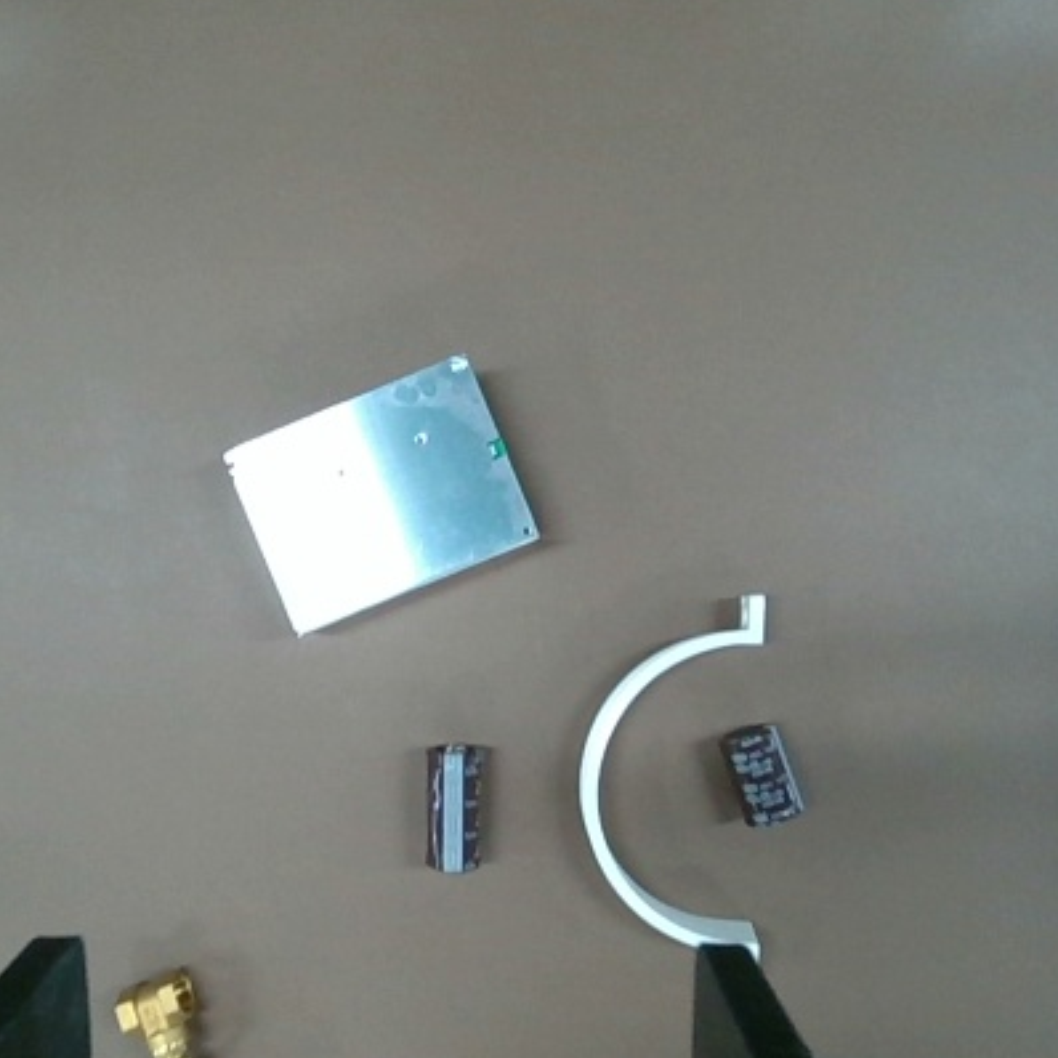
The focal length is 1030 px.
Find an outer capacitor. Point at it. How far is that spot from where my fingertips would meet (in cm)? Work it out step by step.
Where the fingertips would meet: pixel (390, 998), depth: about 16.4 cm
Outer capacitor: pixel (455, 764), depth: about 52.0 cm
Ahead = object depth - fingertip depth = 52.0 - 16.4 = 35.6 cm
Right of the fingertips: about 1.1 cm
Down from the fingertips: about 1.6 cm
Total distance = sqrt(ahead^2 + right^2 + down^2) = sqrt(35.6^2 + 1.1^2 + 1.6^2) = 35.7 cm
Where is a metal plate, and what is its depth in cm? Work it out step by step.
Pixel: (384, 493)
Opposite edges: (261, 544), (503, 446)
Size in pixels = sqrt((503 - 261)^2 + (544 - 446)^2) = 261 px
True size: about 12.9 cm
Distance from the camera = focal length * true size / size in pixels = 1030 * 12.9 / 261 = 50.9 cm
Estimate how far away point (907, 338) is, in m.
0.533
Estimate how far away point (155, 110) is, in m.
0.546
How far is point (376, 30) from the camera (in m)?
0.540
